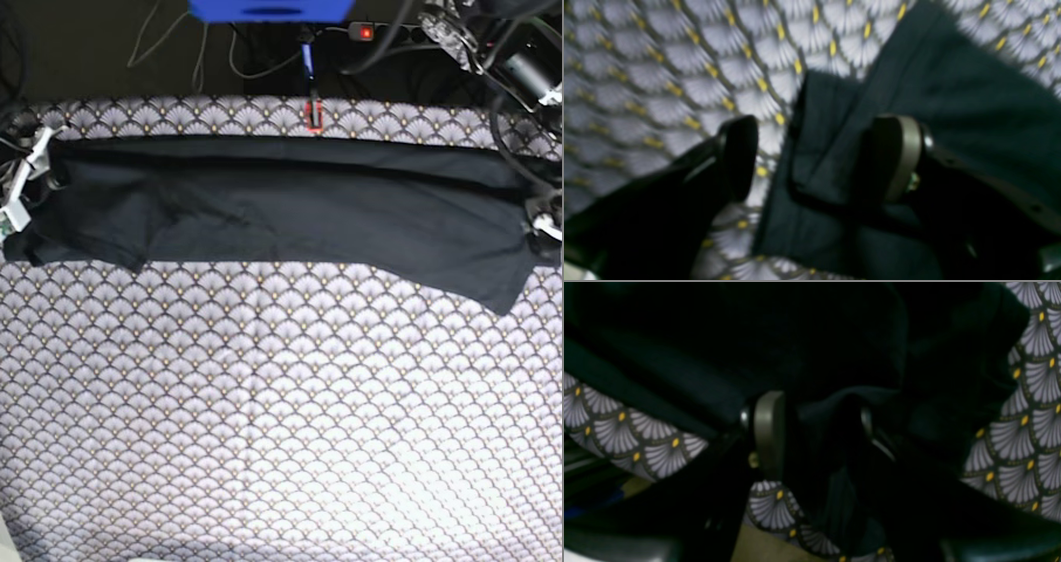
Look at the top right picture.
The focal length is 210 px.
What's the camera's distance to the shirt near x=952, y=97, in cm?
Roughly 15.2 centimetres
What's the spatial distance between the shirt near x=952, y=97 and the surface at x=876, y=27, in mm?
Roughly 74 millimetres
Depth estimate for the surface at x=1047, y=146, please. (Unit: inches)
Roughly 6.1 inches
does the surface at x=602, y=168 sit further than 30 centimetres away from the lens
No
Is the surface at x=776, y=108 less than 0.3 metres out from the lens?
Yes
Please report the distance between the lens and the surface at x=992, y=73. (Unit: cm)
Roughly 15.3 centimetres
